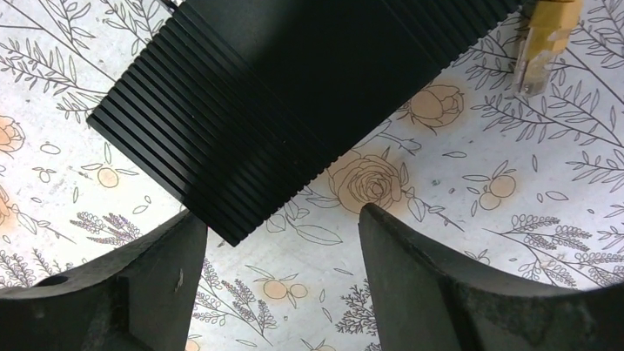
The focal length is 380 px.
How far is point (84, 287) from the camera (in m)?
0.066
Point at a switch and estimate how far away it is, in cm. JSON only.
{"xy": [330, 65], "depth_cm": 10.9}
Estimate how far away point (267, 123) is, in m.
0.116
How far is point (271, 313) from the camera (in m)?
0.182
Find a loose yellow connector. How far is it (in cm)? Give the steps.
Position in the image: (547, 30)
Edge pixels: (532, 11), (573, 28)
Size in the image = sqrt((573 - 532)^2 + (28 - 11)^2) = 44 px
Real size ≈ 1.3 cm
Depth = focal length * real size / size in the image = 380 * 1.3 / 44 = 11.2 cm
